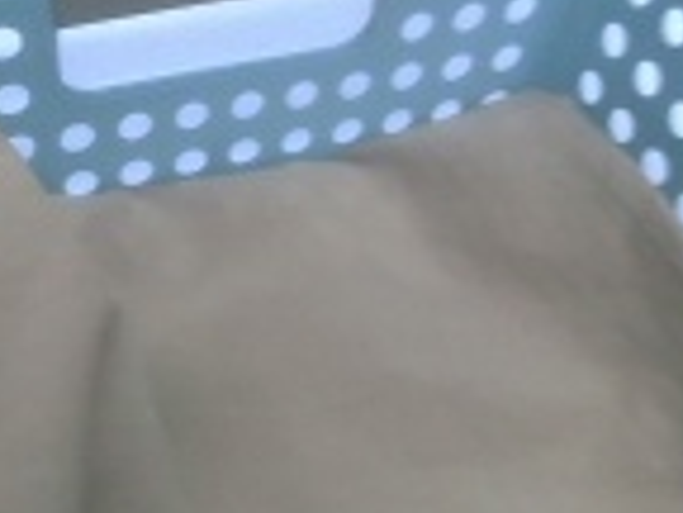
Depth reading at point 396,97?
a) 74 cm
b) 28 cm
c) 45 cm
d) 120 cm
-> b
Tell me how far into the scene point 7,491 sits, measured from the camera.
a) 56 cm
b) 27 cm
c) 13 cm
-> c
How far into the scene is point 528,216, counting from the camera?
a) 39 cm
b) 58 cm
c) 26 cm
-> c
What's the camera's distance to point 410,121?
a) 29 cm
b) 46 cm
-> a
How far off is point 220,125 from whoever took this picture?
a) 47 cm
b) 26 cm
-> b
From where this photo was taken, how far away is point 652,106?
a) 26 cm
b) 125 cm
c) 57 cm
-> a
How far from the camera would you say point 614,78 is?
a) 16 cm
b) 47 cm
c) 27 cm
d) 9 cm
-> c
